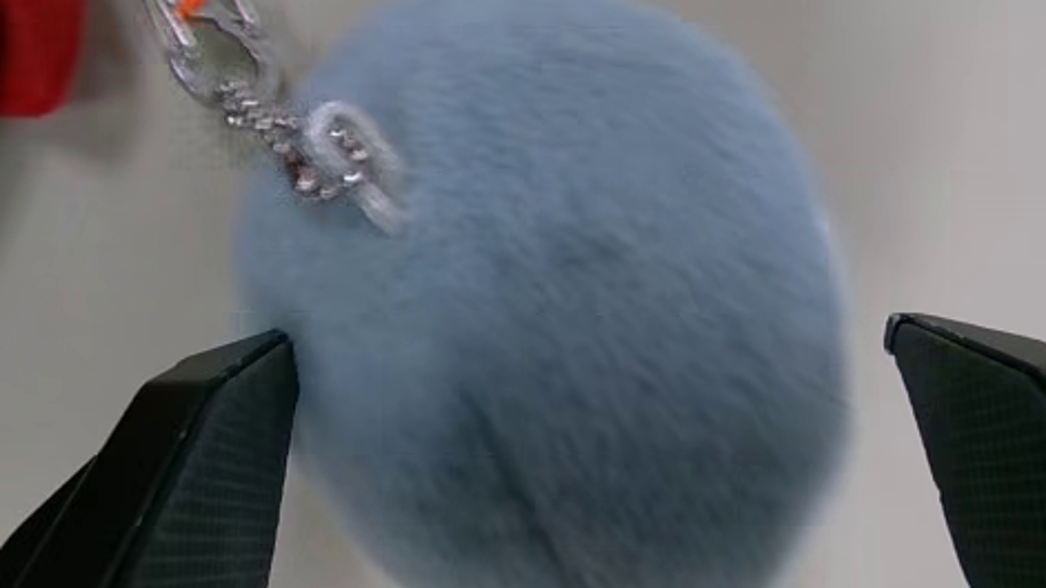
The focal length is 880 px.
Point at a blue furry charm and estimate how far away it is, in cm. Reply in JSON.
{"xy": [571, 411], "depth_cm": 8.9}
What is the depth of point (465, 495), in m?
0.09
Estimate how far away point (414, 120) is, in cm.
9.1
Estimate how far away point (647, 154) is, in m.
0.09
